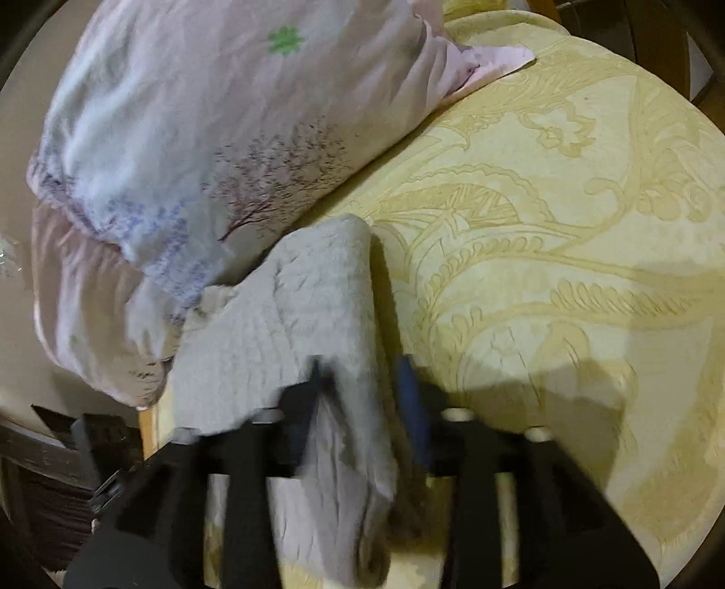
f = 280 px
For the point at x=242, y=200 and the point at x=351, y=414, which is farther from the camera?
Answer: the point at x=242, y=200
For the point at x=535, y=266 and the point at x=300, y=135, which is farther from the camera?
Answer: the point at x=300, y=135
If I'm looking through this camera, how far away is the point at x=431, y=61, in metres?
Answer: 0.152 m
